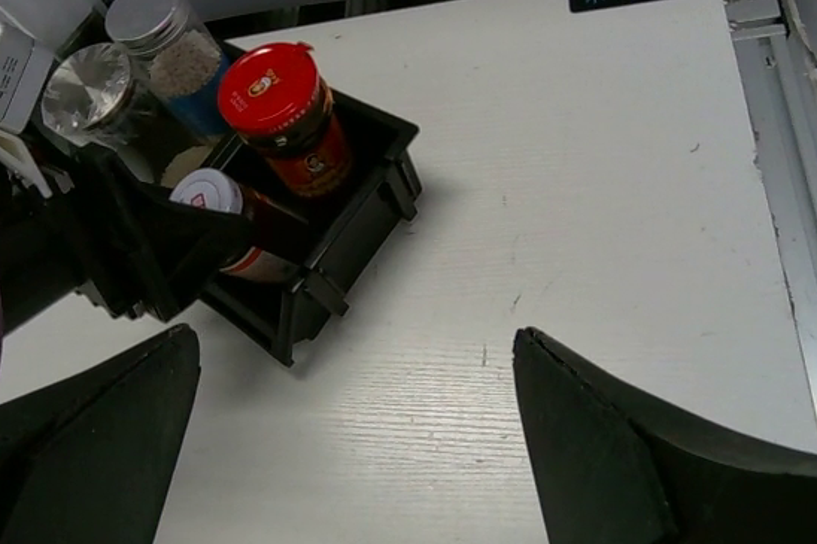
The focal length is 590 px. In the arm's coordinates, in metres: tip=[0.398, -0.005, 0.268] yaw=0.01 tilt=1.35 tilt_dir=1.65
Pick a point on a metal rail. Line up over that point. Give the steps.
Metal rail: at (796, 204)
Where the gripper would land: (480, 467)
Error right in the image ≈ 0.225 m
Error up in the image ≈ 0.165 m
Image right, in the arm's axes = (cos(yaw), sin(yaw)) = (cos(0.01), sin(0.01)) = (1.000, 0.010)
Image up, in the arm's axes = (-sin(yaw), cos(yaw)) = (-0.010, 1.000)
Move = error right · image right + error up · image up = 0.225 · (1.000, 0.010) + 0.165 · (-0.010, 1.000) = (0.223, 0.167) m
Goal = tip + move = (0.398, -0.005) + (0.223, 0.167) = (0.621, 0.162) m
Distance to move = √(0.223² + 0.167²) = 0.279 m
Lined up to begin with (within 0.02 m)? 0.279 ≥ 0.02, so no
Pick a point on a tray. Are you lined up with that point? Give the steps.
Tray: at (352, 242)
Where the gripper would land: (480, 467)
Error right in the image ≈ -0.071 m
Error up in the image ≈ 0.142 m
Image right, in the arm's axes = (cos(yaw), sin(yaw)) = (cos(0.01), sin(0.01)) = (1.000, 0.010)
Image up, in the arm's axes = (-sin(yaw), cos(yaw)) = (-0.010, 1.000)
Move = error right · image right + error up · image up = -0.071 · (1.000, 0.010) + 0.142 · (-0.010, 1.000) = (-0.072, 0.141) m
Goal = tip + move = (0.398, -0.005) + (-0.072, 0.141) = (0.326, 0.136) m
Distance to move = √((-0.072)² + 0.141²) = 0.158 m
Lined up (within 0.02 m)? 0.158 ≥ 0.02, so no
